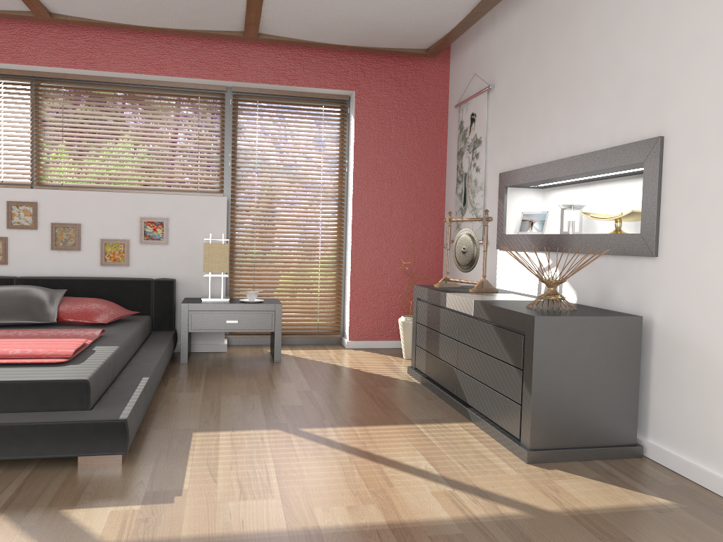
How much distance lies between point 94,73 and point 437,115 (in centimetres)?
271

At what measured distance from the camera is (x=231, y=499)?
2.14m

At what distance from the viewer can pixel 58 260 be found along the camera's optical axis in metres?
4.58

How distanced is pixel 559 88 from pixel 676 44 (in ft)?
3.05

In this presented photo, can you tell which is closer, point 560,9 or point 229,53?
point 560,9

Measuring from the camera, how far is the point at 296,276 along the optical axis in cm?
525

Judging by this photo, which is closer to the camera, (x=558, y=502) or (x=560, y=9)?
(x=558, y=502)

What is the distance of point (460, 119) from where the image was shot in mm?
4912

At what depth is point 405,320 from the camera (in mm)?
4704

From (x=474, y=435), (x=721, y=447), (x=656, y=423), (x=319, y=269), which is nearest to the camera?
(x=721, y=447)

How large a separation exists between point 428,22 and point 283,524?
10.9 ft

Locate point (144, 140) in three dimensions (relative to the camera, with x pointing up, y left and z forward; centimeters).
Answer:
(104, 173, 498)

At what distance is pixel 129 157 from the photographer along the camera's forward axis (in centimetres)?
497

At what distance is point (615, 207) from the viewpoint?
11.1 ft

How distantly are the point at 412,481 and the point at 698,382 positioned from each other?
1173 mm

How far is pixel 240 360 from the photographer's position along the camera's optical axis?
452 centimetres

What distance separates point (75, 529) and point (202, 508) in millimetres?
381

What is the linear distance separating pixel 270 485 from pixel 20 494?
0.84 meters

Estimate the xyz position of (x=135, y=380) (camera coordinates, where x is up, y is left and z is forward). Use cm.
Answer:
(-53, 109, 304)

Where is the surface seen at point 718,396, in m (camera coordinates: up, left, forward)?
(-0.47, -1.33, 2.33)

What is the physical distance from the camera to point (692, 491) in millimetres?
2321

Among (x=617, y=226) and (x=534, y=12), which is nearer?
(x=617, y=226)

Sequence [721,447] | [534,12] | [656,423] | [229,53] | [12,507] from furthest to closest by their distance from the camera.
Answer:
[229,53], [534,12], [656,423], [721,447], [12,507]
